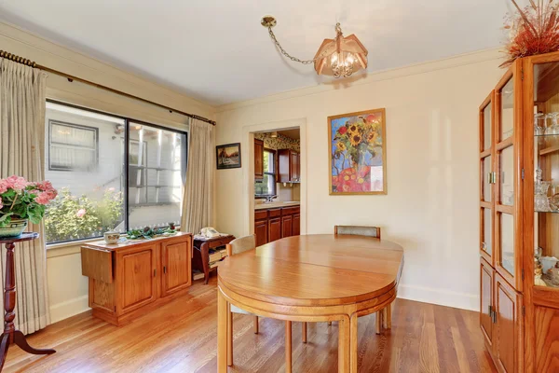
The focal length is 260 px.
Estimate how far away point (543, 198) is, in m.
1.412
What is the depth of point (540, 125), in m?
1.406
